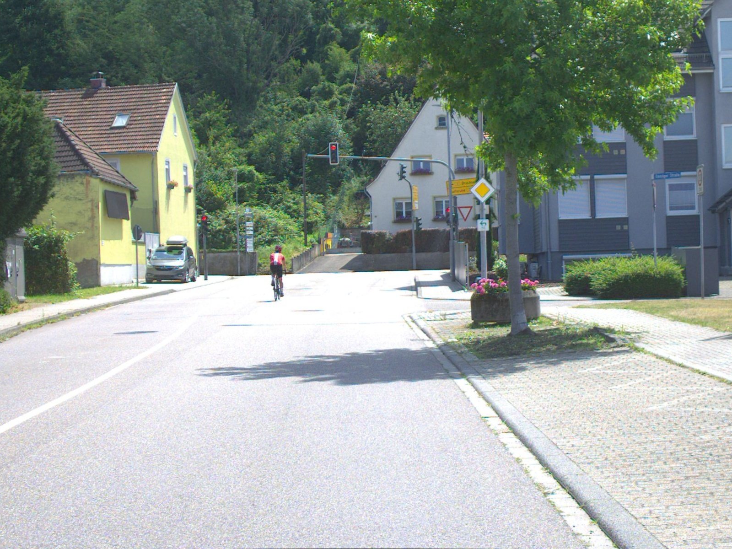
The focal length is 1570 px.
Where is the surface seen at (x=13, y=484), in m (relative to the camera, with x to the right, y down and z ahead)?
(-2.29, 1.35, 10.16)

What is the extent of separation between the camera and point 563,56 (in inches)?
846

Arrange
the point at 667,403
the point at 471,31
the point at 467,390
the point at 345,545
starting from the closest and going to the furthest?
the point at 345,545 → the point at 667,403 → the point at 467,390 → the point at 471,31

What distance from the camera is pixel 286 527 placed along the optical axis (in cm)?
856

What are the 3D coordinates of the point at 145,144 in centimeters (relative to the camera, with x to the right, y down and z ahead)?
(-1050, -617, 7464)

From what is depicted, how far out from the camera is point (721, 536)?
7.94 meters

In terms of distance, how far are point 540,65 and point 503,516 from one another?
519 inches

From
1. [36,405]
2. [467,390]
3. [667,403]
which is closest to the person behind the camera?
[667,403]

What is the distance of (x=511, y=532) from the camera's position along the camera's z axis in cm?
841

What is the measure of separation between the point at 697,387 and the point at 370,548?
7.47 metres

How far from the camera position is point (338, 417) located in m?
14.1

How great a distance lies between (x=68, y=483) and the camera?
10128 millimetres

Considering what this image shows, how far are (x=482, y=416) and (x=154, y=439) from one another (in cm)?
323

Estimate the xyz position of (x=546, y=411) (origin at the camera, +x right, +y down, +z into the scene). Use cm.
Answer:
(162, 123, 1412)

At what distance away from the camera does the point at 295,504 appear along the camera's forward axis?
30.5ft

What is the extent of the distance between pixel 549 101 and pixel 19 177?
2266 centimetres

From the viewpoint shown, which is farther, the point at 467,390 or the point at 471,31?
the point at 471,31

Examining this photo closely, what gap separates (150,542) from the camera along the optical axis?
8126 millimetres

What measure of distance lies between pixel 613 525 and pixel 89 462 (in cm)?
417

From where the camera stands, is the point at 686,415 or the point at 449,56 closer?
the point at 686,415

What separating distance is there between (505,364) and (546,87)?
3978mm

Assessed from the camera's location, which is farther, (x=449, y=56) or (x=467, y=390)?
(x=449, y=56)

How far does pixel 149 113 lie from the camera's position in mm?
76813
